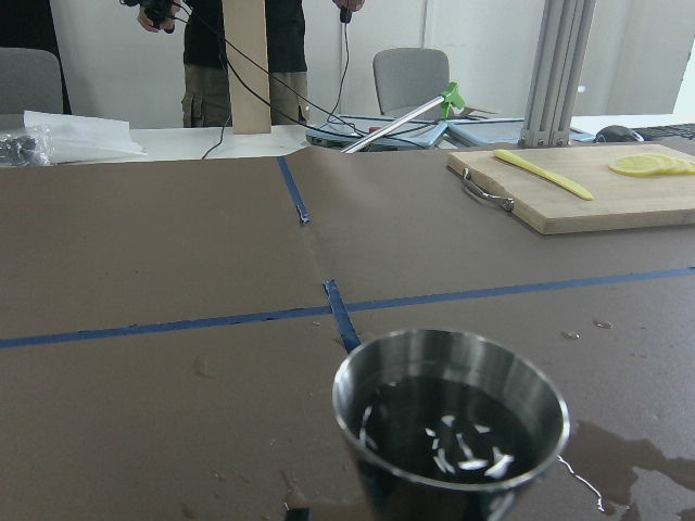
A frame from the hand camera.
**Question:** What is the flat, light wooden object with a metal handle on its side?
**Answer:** A cutting board

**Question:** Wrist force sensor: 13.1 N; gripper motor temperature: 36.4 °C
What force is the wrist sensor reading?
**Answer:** The wrist force sensor is reading 13.1 N.

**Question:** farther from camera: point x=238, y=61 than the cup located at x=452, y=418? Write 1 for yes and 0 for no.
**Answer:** 1

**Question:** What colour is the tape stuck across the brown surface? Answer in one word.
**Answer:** Blue

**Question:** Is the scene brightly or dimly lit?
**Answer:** The scene is brightly lit, with a white background.

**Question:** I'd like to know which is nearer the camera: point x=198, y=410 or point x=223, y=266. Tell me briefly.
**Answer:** Point x=198, y=410 sits closer.

